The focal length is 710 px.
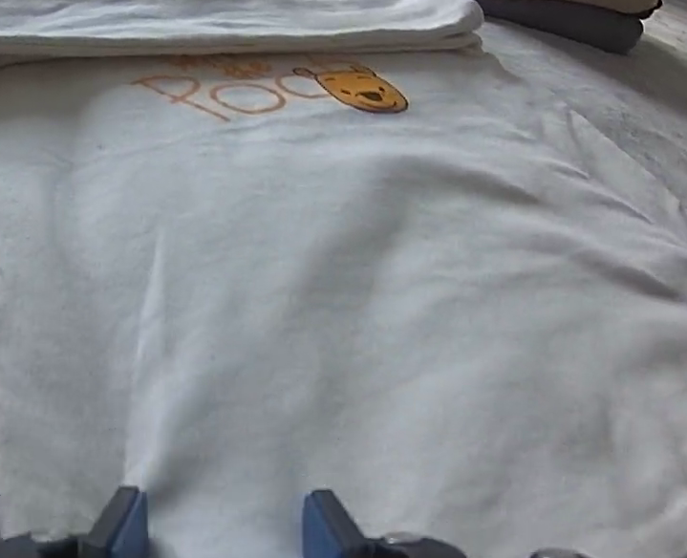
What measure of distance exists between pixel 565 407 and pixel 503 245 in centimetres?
9.0

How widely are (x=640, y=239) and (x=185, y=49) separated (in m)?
0.24

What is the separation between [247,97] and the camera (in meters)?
0.34

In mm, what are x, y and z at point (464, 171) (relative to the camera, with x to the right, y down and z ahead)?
(57, -50, 327)

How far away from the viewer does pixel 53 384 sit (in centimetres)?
17.6

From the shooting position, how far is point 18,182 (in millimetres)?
243

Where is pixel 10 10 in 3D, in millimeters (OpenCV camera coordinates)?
(-182, -158, 354)

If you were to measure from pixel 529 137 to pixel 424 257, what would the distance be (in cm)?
16.0

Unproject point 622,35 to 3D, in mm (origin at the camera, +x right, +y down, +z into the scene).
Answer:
(269, -229, 611)

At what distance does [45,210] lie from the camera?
235 millimetres

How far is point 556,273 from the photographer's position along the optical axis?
0.28 meters

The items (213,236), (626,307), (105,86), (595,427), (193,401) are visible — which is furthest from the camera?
(105,86)

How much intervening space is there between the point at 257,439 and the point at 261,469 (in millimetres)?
10

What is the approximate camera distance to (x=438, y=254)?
268mm

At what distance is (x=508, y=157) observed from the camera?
353 millimetres

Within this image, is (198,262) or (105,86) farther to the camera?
(105,86)

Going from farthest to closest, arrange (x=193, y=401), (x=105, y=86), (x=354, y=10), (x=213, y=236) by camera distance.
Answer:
(x=354, y=10)
(x=105, y=86)
(x=213, y=236)
(x=193, y=401)

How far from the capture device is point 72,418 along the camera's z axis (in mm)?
169

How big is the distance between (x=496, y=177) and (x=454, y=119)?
5.7 centimetres

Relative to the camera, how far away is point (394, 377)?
208 mm

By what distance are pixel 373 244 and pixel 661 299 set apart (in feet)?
0.44

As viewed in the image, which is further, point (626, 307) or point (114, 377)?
point (626, 307)

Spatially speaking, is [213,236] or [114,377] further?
[213,236]
